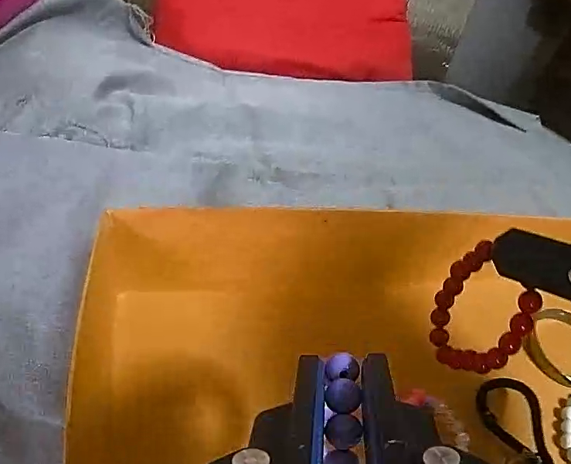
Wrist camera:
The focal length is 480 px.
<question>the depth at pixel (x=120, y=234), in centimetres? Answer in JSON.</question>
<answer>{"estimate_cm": 23}</answer>
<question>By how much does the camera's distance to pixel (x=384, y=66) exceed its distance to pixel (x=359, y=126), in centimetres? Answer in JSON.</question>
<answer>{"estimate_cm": 20}</answer>
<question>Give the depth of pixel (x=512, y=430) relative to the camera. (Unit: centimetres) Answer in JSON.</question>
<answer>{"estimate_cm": 22}</answer>
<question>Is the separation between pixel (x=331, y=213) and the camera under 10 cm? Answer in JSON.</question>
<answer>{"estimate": false}</answer>
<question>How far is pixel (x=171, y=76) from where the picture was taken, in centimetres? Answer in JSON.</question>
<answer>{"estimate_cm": 46}</answer>
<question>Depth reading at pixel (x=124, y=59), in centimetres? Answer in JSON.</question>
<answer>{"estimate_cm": 44}</answer>
